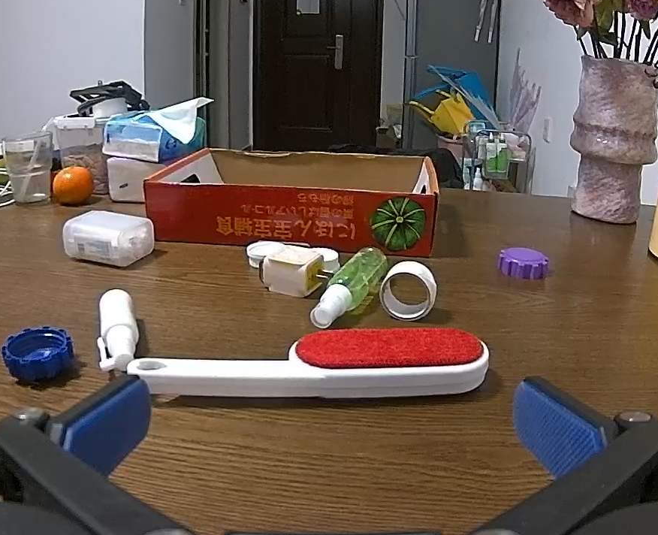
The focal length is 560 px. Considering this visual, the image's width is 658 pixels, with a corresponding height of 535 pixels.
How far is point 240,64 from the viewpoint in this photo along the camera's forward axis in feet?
14.77

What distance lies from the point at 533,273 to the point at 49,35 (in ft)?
10.30

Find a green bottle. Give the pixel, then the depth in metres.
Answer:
(354, 283), 0.464 metres

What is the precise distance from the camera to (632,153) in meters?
0.69

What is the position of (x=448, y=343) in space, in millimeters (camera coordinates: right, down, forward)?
(78, 50, 360)

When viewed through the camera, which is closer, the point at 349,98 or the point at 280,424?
the point at 280,424

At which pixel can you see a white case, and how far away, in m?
(108,237), 0.532 m

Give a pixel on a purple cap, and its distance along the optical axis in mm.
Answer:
[523,263], 536 mm

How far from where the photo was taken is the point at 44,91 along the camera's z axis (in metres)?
2.84

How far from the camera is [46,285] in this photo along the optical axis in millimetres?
496

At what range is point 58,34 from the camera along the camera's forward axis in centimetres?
272.3

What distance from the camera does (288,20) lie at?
15.138ft

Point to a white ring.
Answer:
[410, 291]

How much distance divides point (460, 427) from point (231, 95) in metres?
4.42

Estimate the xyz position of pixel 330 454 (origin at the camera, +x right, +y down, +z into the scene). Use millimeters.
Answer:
(0, 104, 299)

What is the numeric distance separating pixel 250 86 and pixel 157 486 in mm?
4910

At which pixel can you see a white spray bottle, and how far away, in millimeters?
[117, 319], 387 millimeters

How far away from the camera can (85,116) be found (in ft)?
2.63

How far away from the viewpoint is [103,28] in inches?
106.59

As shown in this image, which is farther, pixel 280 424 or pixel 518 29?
pixel 518 29

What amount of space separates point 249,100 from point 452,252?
4577mm

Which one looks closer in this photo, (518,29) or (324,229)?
(324,229)

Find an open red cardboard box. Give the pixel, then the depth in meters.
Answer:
(292,219), 0.588 meters
